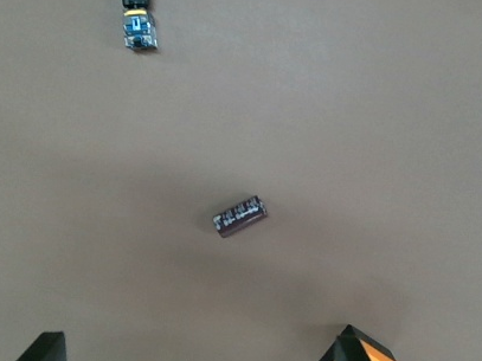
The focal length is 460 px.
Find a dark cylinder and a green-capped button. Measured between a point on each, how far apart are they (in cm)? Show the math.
Dark cylinder: pixel (239, 217), depth ~ 55.4 cm
Green-capped button: pixel (134, 8), depth ~ 51.0 cm
Offset across the image ~ 26.4 cm
Depth offset = 55.4 - 51.0 = 4.4 cm
Straight-line distance = sqrt(offset across the image**2 + depth offset**2) = sqrt(26.4**2 + 4.4**2) = 26.8 cm
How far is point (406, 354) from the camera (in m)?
0.600
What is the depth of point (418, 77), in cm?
54.1
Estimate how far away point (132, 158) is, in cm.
56.8
